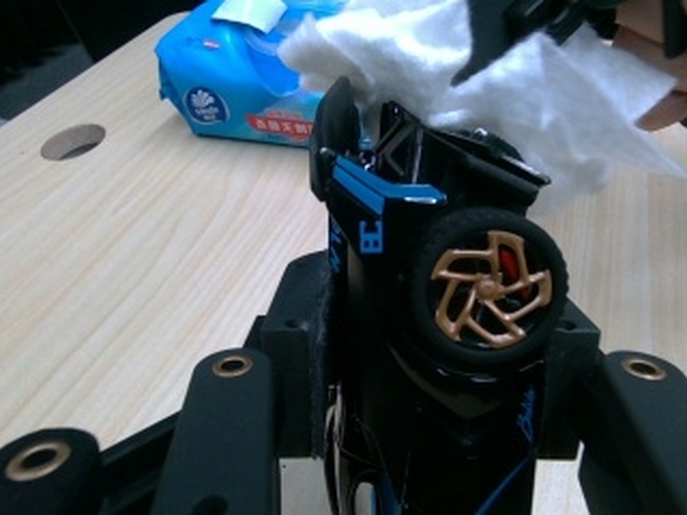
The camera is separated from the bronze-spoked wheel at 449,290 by 70 millimetres.
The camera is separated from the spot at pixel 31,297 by 269 millimetres.
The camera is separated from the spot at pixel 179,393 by 217 millimetres.
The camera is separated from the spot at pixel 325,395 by 82 millimetres.
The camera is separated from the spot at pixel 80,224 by 307 millimetres.
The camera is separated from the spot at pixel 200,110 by 330 millimetres.
